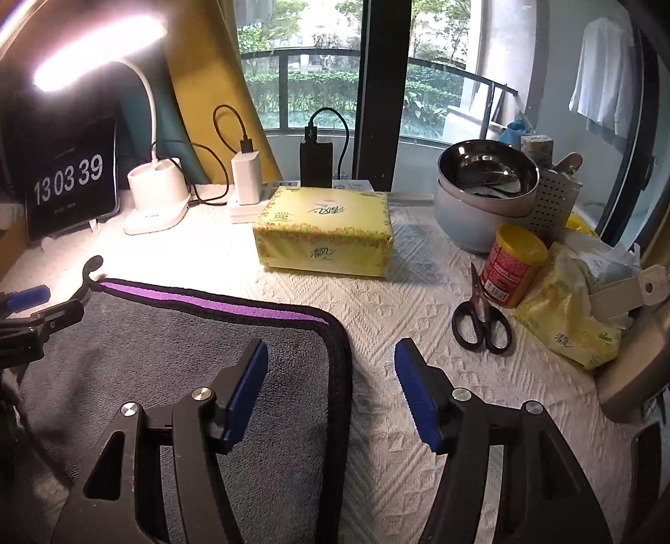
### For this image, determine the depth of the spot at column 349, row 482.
Approx. 4.5 in

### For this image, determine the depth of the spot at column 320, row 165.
Approx. 11.3 in

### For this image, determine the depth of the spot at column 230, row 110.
Approx. 10.7 in

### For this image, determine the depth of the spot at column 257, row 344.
Approx. 4.2 in

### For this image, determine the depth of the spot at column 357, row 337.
Approx. 7.6 in

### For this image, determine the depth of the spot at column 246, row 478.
Approx. 3.9 in

